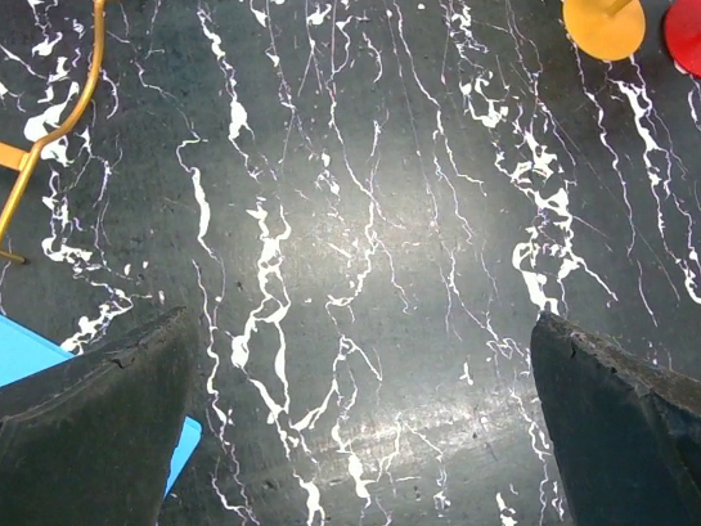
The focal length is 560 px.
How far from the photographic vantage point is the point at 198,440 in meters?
0.368

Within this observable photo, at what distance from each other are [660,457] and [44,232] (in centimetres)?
38.3

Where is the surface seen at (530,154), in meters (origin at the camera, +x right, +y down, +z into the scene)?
(0.141, -0.084, 0.426)

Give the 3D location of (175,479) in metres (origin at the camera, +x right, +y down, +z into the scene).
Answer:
(-0.112, 0.139, 0.364)

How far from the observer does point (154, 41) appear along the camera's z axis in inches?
15.56

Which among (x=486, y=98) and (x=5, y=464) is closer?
(x=5, y=464)

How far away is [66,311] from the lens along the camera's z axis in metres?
0.367

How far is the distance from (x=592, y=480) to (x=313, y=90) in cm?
35.2

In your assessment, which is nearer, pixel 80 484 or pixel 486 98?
pixel 80 484

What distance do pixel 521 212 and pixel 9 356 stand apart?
364 mm

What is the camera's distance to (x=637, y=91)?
0.446m

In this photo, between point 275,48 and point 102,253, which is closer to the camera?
point 102,253

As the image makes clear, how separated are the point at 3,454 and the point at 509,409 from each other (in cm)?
37.4

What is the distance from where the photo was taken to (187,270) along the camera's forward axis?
14.97 inches

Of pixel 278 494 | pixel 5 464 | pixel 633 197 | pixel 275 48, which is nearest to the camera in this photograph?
pixel 5 464

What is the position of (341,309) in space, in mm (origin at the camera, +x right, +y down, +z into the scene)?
(-6, 32, 392)

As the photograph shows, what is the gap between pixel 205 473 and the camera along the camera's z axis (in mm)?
367

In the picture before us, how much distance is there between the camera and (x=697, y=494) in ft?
0.237

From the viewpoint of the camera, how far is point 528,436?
400 mm

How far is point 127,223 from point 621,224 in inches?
14.49

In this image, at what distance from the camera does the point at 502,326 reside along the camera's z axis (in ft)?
1.334

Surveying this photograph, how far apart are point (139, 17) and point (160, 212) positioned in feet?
0.467

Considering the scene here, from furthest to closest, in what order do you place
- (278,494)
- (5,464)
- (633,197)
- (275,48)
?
1. (633,197)
2. (275,48)
3. (278,494)
4. (5,464)
